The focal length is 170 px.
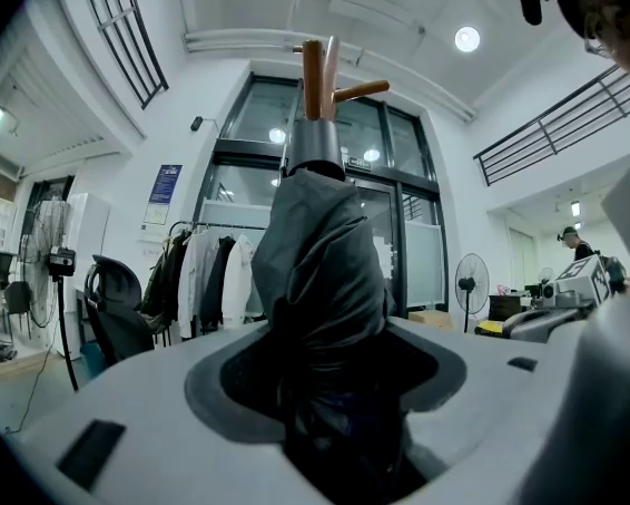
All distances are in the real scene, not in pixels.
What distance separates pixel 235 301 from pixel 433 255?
2610 mm

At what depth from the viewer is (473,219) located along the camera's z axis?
2.132 metres

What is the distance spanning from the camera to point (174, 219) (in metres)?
1.291

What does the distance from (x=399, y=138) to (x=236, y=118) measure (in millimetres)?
2766

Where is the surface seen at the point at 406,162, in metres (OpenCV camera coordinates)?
(1.582, -1.546, 2.419)

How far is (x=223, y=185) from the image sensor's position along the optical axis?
1799 millimetres

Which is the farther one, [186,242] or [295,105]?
[295,105]

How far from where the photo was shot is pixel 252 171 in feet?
6.174

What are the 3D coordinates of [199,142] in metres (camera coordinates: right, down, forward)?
(-1.257, -1.153, 1.392)

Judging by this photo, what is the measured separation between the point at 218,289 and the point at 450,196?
10.474ft

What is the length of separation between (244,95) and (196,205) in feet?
6.629

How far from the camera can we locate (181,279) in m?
1.031

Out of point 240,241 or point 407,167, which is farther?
point 407,167

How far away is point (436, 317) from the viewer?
159.9 cm

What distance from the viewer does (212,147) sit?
160.0 cm

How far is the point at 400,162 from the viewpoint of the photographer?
7.776 ft

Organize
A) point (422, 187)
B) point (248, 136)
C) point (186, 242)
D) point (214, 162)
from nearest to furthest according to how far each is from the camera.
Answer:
1. point (186, 242)
2. point (214, 162)
3. point (248, 136)
4. point (422, 187)
